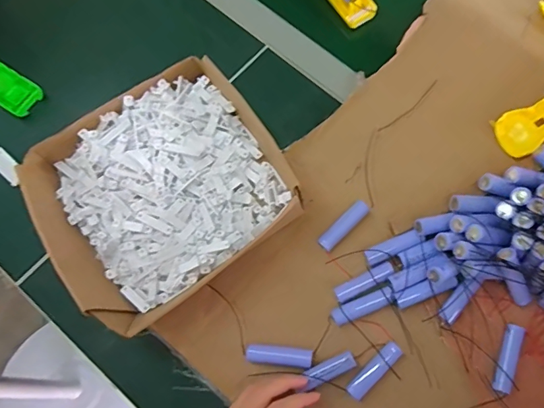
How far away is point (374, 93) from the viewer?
0.544 m

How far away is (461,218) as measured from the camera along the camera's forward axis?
1.375 feet

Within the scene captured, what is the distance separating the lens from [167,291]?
1.593 feet

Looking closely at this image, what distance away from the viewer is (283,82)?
22.79 inches

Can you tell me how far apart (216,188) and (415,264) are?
0.230 meters

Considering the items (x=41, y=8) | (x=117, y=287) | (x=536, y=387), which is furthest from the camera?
(x=41, y=8)

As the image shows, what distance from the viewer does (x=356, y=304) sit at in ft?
1.492

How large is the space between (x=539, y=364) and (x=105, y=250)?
0.452 m

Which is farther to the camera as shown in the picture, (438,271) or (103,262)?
(103,262)

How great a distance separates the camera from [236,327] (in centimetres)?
48.7

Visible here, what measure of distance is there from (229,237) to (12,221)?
26.6 centimetres

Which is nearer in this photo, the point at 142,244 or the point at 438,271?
the point at 438,271

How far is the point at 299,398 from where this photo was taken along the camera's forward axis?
403mm

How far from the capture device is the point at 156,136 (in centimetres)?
52.4

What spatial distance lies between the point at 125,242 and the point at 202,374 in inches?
6.14

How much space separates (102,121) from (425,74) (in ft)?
1.217

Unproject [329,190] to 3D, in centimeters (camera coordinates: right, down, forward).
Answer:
(6.8, -1.4, 51.7)

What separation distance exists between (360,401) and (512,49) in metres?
0.459

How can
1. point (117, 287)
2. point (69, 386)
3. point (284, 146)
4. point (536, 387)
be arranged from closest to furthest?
point (536, 387), point (117, 287), point (284, 146), point (69, 386)

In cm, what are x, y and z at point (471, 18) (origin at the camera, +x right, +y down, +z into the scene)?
(25.8, -24.0, 56.6)

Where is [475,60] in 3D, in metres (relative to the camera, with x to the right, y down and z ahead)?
(0.253, -0.178, 0.540)

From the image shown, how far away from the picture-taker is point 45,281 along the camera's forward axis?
552mm

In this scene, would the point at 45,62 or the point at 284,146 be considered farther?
the point at 45,62
